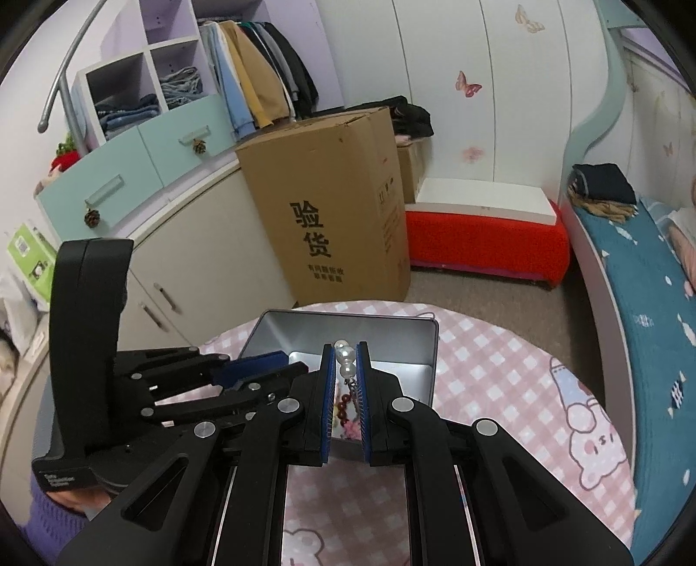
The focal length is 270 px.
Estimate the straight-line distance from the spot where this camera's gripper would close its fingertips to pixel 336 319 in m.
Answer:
0.082

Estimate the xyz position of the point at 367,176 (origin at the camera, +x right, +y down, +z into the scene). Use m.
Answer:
(0.069, -0.313, 0.700)

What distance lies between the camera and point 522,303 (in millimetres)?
1049

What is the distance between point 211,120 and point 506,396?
1.100 metres

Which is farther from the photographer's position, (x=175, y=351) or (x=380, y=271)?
(x=380, y=271)

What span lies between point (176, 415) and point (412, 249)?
3.995ft

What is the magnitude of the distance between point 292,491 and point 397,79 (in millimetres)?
1446

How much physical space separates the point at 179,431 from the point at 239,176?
3.068 feet

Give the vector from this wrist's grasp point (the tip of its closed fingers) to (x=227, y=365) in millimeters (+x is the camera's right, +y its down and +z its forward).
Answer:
(-76, 12, 28)

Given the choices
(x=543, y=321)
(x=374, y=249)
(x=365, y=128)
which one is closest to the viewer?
(x=365, y=128)

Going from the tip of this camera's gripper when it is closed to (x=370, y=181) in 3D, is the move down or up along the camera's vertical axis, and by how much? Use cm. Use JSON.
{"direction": "up", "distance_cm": 34.0}

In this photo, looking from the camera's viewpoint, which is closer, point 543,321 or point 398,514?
point 398,514

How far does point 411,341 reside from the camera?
205 millimetres

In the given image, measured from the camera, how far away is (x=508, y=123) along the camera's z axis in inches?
35.60

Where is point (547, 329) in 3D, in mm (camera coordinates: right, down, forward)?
(885, 170, 908)

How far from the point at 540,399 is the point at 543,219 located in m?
1.047

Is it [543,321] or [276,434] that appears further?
[543,321]

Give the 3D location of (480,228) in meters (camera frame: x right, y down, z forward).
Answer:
(0.575, -0.255, 1.000)

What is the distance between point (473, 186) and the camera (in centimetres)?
113.2

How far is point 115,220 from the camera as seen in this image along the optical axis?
1.819 feet

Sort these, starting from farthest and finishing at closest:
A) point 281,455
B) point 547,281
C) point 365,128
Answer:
point 547,281, point 365,128, point 281,455

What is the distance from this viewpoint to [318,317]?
0.213 metres

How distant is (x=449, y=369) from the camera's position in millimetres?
219

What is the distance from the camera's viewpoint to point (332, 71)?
1001 millimetres

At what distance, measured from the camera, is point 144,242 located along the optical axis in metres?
0.582

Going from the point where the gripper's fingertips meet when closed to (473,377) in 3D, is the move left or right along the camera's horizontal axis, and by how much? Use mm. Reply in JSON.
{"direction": "right", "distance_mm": 113}

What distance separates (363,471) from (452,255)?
1136 mm
